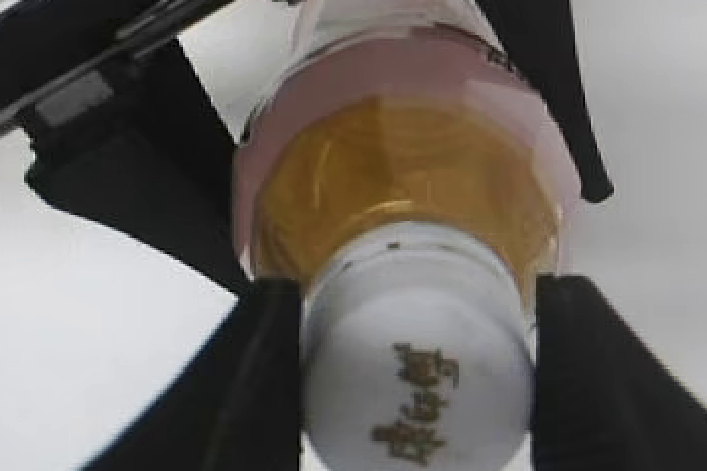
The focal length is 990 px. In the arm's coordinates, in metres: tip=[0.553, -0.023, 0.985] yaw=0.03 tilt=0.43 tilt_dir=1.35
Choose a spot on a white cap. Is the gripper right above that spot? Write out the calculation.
White cap: at (417, 390)
Spot straight below the gripper: (421, 353)
Offset right in the image ≈ -0.002 m
Offset up in the image ≈ -0.002 m
Image right, in the arm's axes = (cos(yaw), sin(yaw)) = (cos(0.03), sin(0.03)) = (1.000, 0.030)
Image up, in the arm's axes = (-sin(yaw), cos(yaw)) = (-0.030, 1.000)
Move = offset right * image right + offset up * image up = -0.002 * (1.000, 0.030) + (-0.002) * (-0.030, 1.000) = (-0.002, -0.002) m
Goal = tip + move = (0.553, -0.023) + (-0.002, -0.002) = (0.551, -0.025) m
Distance to move = sqrt((-0.002)^2 + (-0.002)^2) = 0.003 m
Lined up (within 0.02 m)? 0.003 < 0.02, so yes
